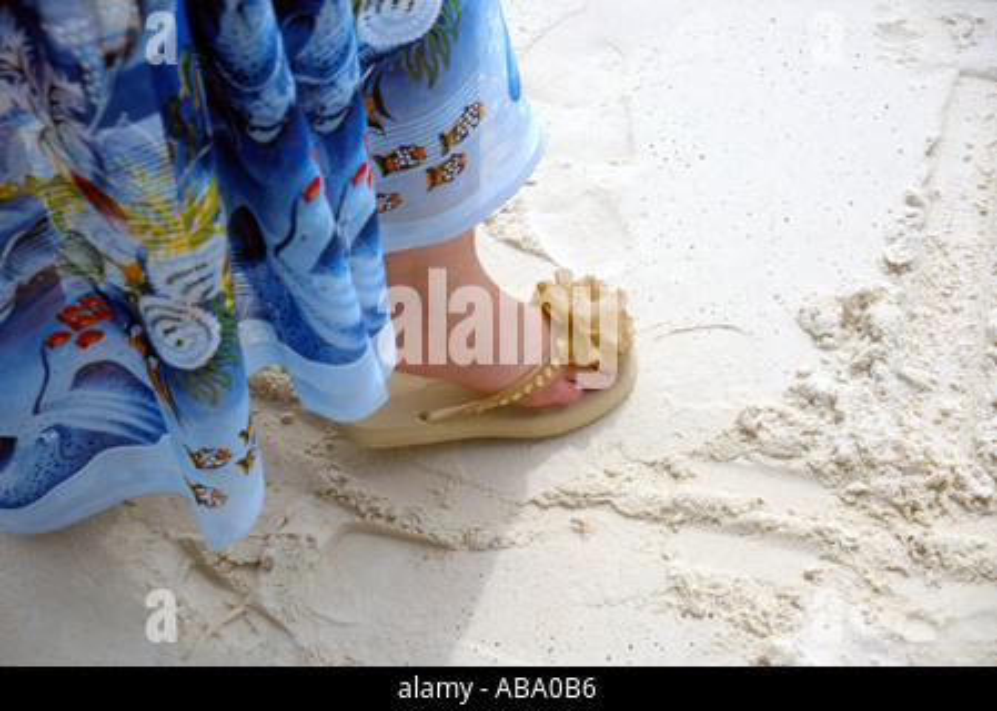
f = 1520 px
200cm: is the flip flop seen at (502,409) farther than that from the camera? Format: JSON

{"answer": false}

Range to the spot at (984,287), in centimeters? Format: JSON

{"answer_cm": 108.1}

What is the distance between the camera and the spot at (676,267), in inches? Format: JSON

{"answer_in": 44.1}

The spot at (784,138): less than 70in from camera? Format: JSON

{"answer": true}

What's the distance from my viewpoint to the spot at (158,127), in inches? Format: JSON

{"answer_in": 27.9}

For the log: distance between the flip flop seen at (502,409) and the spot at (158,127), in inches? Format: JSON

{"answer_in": 14.6}

